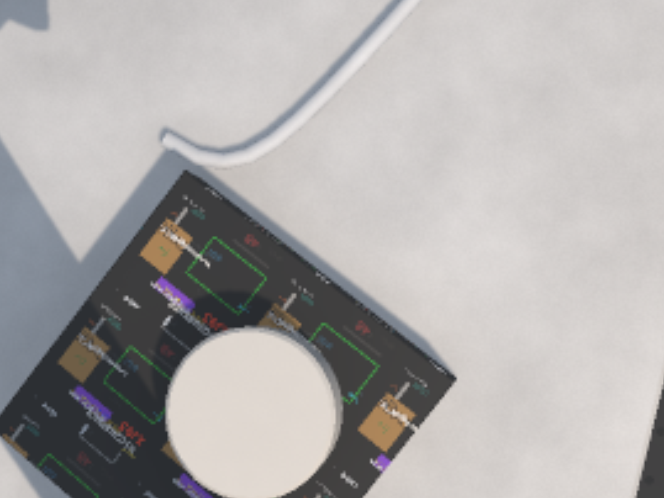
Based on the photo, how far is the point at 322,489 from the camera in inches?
15.15

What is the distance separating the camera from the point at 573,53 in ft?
1.347

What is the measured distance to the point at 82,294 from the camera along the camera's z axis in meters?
0.426

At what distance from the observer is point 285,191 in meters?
0.420

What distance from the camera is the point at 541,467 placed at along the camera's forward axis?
40.3cm

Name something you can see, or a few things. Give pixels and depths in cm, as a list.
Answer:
- box (134, 358): 39.5 cm
- cylinder (253, 412): 36.4 cm
